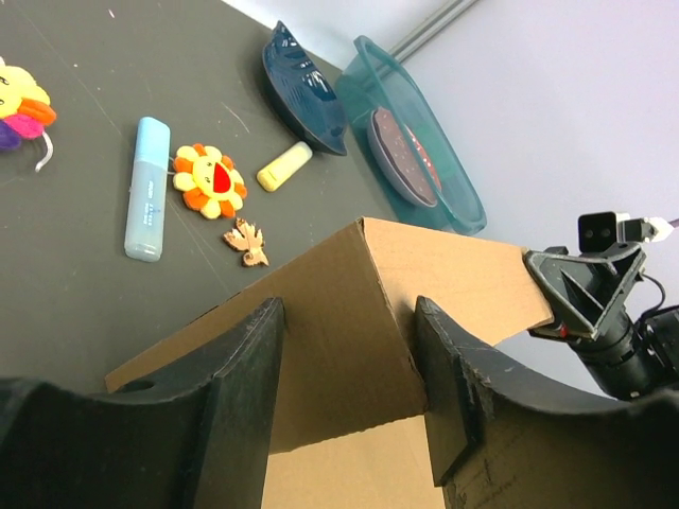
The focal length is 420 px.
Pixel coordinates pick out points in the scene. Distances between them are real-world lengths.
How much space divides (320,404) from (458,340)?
56mm

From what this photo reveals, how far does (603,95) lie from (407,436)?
63.7 cm

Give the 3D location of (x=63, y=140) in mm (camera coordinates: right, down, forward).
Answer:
(-184, -75, 268)

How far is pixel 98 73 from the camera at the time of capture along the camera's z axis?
1.034 feet

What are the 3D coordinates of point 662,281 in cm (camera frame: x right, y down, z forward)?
(50.6, 4.2, 65.2)

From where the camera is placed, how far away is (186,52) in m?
0.42

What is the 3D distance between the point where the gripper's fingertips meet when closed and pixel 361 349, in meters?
0.02

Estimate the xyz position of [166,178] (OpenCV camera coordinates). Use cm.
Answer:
(-13.2, -5.6, 30.4)

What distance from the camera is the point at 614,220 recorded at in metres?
0.40

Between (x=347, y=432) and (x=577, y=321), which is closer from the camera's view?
(x=347, y=432)

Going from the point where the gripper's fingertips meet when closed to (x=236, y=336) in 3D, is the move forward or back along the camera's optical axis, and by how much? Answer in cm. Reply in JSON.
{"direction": "back", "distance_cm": 4.4}

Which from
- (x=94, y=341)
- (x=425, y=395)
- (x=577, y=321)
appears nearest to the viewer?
(x=425, y=395)

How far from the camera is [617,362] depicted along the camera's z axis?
37.8 cm

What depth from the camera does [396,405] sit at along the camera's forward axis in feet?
0.40

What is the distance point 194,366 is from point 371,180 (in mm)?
581

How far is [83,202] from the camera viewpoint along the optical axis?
0.850ft

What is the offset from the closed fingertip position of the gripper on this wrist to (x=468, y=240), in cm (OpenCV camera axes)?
(6.8, -2.8, 8.2)

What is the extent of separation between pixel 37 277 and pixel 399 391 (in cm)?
20.8

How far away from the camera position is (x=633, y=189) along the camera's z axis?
0.67 m

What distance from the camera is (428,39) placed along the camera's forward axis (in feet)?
2.69

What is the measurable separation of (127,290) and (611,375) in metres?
0.42

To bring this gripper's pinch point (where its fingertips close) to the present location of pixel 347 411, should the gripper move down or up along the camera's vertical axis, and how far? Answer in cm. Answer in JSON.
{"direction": "down", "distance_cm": 3.0}

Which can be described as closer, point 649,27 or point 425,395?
point 425,395

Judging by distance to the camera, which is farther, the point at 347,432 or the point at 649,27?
the point at 649,27

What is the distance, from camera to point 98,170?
277 mm

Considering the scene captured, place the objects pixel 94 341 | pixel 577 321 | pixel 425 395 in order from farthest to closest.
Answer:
pixel 577 321
pixel 94 341
pixel 425 395

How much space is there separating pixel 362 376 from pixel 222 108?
1.225 feet
